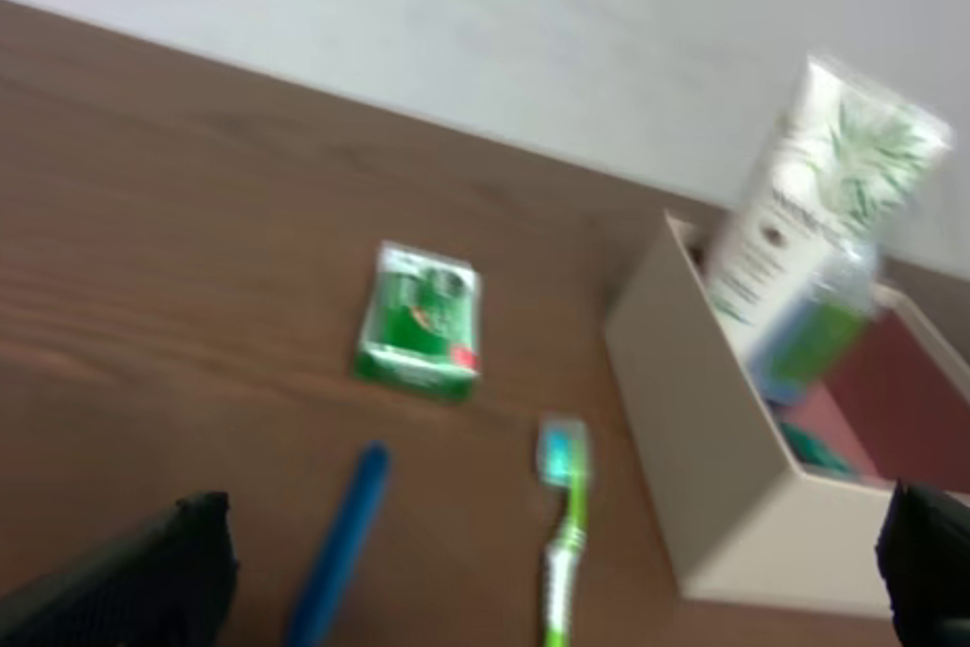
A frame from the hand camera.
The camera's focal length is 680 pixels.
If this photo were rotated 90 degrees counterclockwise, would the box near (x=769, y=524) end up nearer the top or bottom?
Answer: top
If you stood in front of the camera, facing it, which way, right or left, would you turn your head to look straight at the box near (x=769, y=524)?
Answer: left
